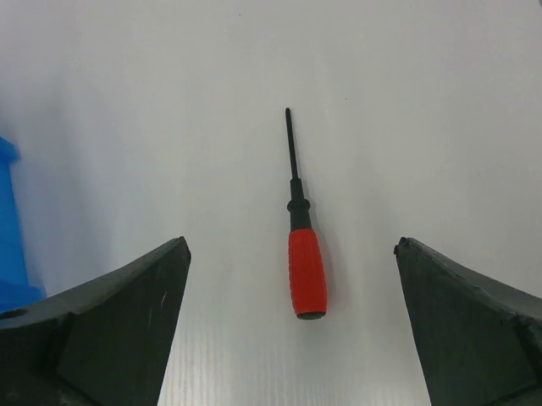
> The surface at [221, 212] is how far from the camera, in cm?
27.4 cm
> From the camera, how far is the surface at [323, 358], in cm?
22.9 cm
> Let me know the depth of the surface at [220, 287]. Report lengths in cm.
25.5 cm
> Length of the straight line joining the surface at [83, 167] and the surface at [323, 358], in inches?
9.3 in
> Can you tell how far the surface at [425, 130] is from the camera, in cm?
27.2 cm
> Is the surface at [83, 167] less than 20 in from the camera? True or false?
true
